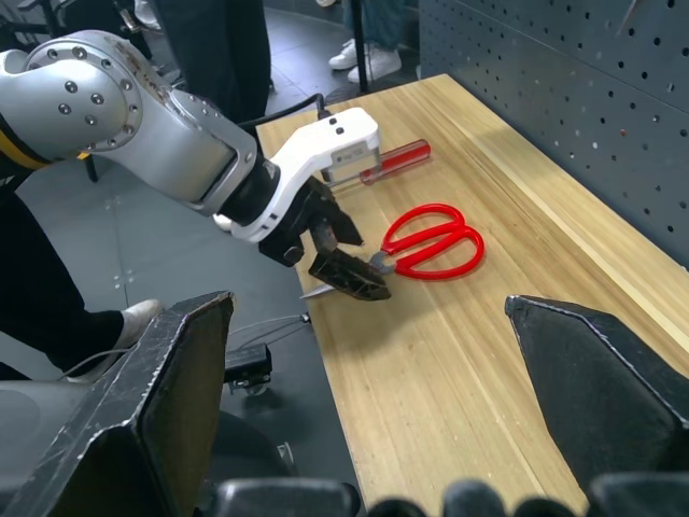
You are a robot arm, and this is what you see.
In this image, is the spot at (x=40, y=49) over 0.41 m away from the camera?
Nope.
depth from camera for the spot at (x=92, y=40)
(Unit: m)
Approx. 0.228 m.
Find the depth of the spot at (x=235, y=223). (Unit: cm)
Approx. 32.0 cm.
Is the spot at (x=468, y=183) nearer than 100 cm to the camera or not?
Yep.
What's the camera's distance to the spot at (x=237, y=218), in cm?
Approx. 30.6 cm.
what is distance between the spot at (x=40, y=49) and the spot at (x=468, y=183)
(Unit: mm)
Approx. 363 mm.
